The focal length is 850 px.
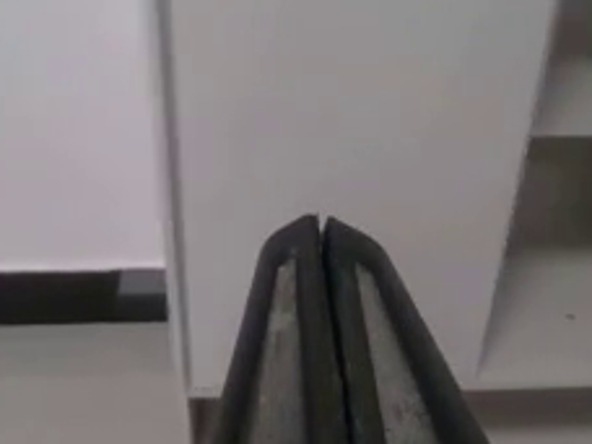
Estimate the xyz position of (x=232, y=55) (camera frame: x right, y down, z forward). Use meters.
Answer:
(-0.040, -0.100, 0.517)

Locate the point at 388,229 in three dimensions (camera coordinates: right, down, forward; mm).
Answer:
(63, 6, 600)

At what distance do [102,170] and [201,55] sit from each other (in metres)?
0.34

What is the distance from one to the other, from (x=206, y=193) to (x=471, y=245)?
0.20 meters

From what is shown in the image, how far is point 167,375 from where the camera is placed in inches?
33.42

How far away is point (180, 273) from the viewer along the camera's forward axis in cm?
59.4

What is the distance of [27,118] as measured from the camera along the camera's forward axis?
0.79m

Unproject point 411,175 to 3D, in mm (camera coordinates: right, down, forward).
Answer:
(76, -31, 580)

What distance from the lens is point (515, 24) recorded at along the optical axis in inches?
20.91

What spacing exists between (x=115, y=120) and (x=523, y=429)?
1.619 feet

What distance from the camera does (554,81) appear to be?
705 mm

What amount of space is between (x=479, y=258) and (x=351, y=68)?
0.18m

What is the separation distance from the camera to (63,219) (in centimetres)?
84.7

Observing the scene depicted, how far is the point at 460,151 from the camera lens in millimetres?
575

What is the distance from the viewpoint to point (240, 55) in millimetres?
517

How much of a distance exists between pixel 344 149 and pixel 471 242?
126mm

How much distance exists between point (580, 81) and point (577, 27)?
0.337ft

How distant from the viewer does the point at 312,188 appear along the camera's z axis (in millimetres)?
574
